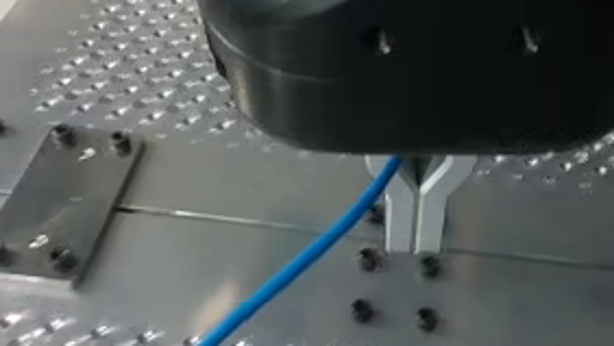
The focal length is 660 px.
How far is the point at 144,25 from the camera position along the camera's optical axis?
46.0cm

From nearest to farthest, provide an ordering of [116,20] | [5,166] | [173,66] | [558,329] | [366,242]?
[558,329], [366,242], [5,166], [173,66], [116,20]

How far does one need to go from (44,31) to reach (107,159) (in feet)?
0.448

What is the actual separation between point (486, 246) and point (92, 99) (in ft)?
0.793

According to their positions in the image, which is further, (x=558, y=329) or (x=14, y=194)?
(x=14, y=194)

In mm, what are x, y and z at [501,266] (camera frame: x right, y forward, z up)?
(97, 321, -47)

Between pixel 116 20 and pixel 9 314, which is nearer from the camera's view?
pixel 9 314

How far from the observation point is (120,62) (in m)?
0.429

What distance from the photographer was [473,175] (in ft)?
1.202

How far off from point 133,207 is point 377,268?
12.7cm

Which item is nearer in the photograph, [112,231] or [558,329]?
[558,329]

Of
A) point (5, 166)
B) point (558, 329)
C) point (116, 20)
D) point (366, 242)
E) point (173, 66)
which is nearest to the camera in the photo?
point (558, 329)

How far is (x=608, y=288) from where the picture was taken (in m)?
0.312

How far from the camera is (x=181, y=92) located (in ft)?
1.345

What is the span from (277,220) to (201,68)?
135 millimetres

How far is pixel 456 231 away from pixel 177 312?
5.63 inches

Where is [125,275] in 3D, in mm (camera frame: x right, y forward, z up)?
(-84, 315, -48)

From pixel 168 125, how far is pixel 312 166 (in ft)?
0.287

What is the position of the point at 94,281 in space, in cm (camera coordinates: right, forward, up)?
(-9.7, 31.2, -5.0)

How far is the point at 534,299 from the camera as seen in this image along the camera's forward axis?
12.11 inches

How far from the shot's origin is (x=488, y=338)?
0.292 m

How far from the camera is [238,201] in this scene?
13.71 inches

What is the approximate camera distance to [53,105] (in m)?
0.398
